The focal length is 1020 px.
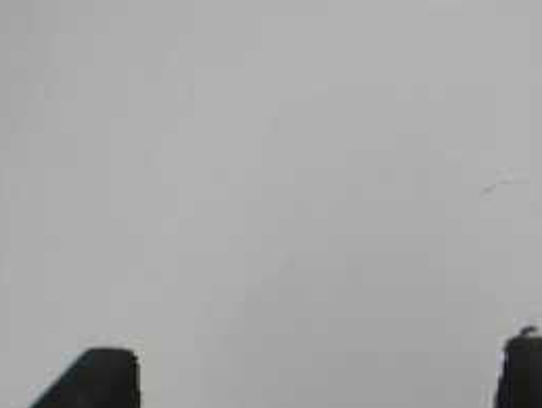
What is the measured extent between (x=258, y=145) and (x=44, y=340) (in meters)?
0.11

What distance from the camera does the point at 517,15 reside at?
438 millimetres

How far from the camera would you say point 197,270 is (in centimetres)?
36.1

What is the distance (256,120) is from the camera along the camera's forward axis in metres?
0.40

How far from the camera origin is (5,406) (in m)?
0.33

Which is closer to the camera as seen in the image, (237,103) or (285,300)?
(285,300)

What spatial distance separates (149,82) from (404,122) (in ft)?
0.33

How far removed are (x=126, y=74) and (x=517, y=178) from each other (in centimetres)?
15.8

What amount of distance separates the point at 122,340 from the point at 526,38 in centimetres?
21.4

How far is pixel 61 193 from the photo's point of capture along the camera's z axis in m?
0.38

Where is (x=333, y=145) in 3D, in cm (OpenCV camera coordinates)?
(2.4, -2.3, 39.5)

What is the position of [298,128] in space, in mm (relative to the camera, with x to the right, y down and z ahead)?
(11, -29, 398)

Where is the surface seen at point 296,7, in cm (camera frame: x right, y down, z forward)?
(1.1, -8.3, 43.2)

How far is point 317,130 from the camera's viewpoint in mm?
398

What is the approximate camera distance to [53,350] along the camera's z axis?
0.34 meters

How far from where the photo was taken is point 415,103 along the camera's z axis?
40.9cm

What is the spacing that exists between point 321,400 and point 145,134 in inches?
4.86

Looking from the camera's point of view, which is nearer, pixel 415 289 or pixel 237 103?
pixel 415 289

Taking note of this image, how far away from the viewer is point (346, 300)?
359 mm

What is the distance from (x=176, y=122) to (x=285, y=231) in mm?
63
